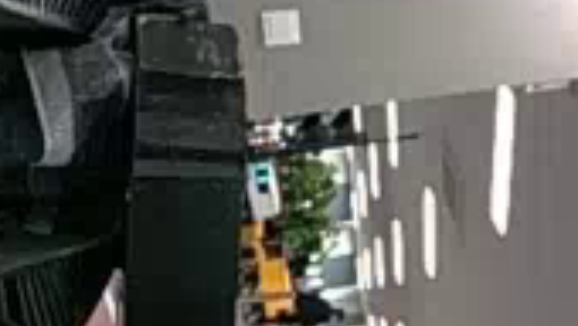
Operator: The surface at (552, 154) nearer to the lens than the surface at (277, 320)?
[1] Yes
[2] No
Robot: 1
Operator: The surface at (528, 266) nearer to the lens than the surface at (368, 307)?
[1] Yes
[2] No
Robot: 1
Operator: The surface at (409, 22) nearer to the lens than the surface at (297, 259)?
[1] Yes
[2] No
Robot: 1
Operator: How far is the surface at (375, 76) from where the picture was taken?
[1] 4.63 m
[2] 2.62 m
[3] 1.49 m
Robot: 2
Operator: In the actual world, the surface at (552, 154) is how far from the surface at (297, 259)?
[1] 3.59 m
[2] 2.52 m
Robot: 1
